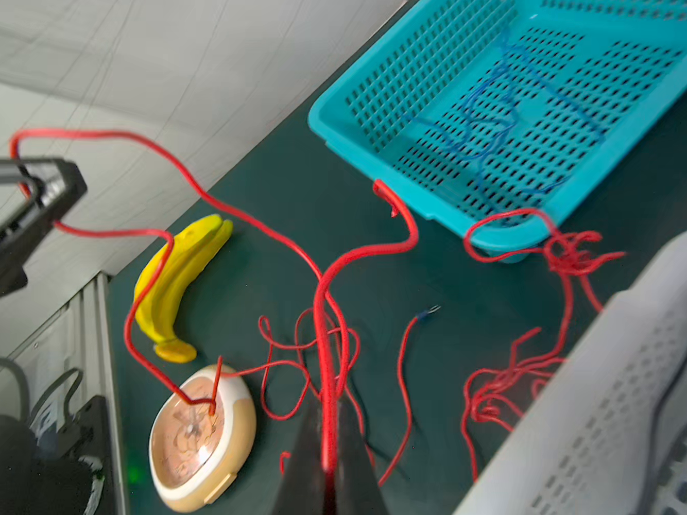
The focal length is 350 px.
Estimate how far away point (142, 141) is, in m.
0.51
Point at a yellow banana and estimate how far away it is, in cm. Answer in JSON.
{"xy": [206, 234], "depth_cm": 44.3}
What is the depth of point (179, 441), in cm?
32.1
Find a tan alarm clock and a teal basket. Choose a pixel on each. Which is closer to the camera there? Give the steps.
Tan alarm clock: pixel (199, 444), depth ≈ 31.1 cm
Teal basket: pixel (504, 95), depth ≈ 40.2 cm
Compare the depths: 31.1 < 40.2
Closer to the camera: tan alarm clock
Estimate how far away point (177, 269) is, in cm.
44.2
